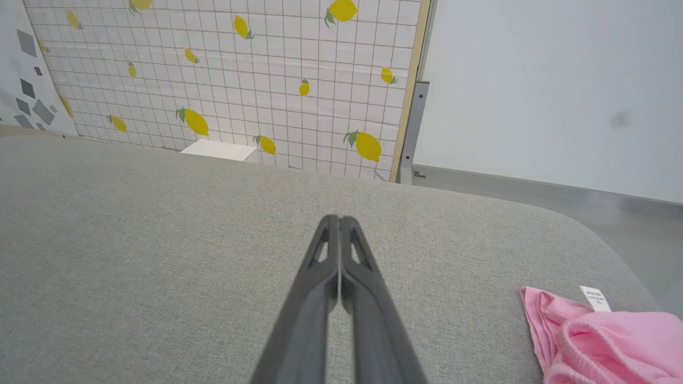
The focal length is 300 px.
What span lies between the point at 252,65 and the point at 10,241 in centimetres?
65.0

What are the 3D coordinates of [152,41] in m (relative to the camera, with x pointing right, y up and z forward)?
(-0.523, 0.417, 0.804)

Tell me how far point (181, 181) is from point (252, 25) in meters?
0.541

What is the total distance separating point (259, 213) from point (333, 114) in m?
0.536

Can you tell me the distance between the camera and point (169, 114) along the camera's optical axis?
91.8 centimetres

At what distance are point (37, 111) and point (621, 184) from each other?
1.966 meters

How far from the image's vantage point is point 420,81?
0.872 metres

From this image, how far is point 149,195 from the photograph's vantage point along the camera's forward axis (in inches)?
13.50

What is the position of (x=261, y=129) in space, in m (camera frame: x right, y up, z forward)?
(-0.236, 0.184, 0.882)

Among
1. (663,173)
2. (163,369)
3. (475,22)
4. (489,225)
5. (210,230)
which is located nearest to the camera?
(163,369)

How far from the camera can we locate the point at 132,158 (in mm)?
423

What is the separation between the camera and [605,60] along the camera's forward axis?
0.771 metres

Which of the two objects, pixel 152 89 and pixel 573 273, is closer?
pixel 573 273

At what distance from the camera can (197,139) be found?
3.107 feet

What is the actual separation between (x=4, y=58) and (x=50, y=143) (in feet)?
2.912

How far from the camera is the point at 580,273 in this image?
1.034 feet

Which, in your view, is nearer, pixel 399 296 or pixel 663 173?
pixel 399 296

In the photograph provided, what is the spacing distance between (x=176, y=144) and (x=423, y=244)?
3.034 feet

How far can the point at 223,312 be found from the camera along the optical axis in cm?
22.9

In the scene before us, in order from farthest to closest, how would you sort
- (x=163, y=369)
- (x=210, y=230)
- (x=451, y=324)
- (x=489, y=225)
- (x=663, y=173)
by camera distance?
(x=663, y=173)
(x=489, y=225)
(x=210, y=230)
(x=451, y=324)
(x=163, y=369)

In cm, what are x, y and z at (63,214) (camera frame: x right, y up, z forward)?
(-30.2, -2.4, 30.7)

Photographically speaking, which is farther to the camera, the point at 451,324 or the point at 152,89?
the point at 152,89

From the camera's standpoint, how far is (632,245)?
969 millimetres
